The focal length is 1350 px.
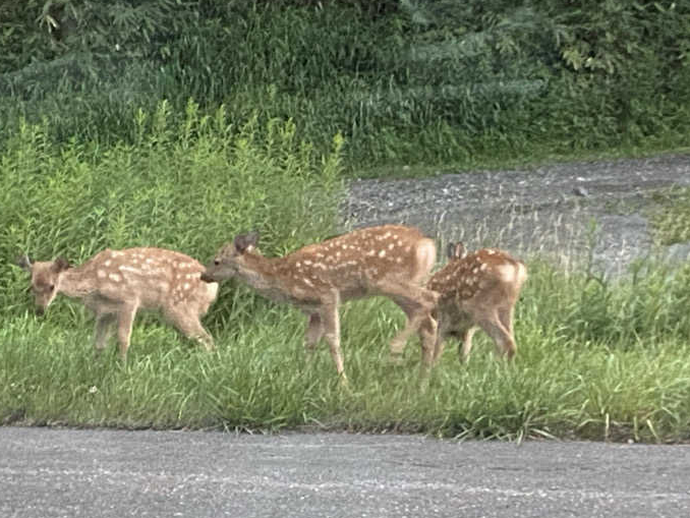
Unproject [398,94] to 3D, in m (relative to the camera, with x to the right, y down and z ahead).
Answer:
(0.74, -2.29, 18.78)

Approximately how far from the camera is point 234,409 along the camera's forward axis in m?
7.80

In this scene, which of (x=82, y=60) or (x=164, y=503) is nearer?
(x=164, y=503)

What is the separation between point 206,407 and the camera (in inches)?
311

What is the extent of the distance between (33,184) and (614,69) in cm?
1038

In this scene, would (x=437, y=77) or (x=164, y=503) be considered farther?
(x=437, y=77)

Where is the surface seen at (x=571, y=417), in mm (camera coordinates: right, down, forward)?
(1259, 883, 7494)

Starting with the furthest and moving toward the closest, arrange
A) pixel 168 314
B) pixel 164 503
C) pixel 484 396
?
1. pixel 168 314
2. pixel 484 396
3. pixel 164 503

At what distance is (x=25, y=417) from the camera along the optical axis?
26.3 ft

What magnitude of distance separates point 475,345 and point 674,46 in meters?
11.9

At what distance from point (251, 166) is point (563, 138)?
789cm

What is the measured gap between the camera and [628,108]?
19.3 metres

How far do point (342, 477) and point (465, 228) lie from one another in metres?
7.07

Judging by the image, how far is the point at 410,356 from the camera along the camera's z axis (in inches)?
352

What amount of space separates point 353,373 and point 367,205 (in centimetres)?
724

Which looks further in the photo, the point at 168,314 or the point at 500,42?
the point at 500,42

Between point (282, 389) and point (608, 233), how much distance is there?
6.49 metres

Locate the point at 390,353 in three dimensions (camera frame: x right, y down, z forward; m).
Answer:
(0.30, 0.62, 8.88)

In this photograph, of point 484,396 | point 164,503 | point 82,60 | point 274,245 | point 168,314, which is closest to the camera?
point 164,503

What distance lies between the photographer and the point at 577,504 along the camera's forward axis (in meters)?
6.08

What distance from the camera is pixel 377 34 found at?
1906cm

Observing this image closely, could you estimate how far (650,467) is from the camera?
6722 millimetres

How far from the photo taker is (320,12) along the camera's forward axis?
64.5ft
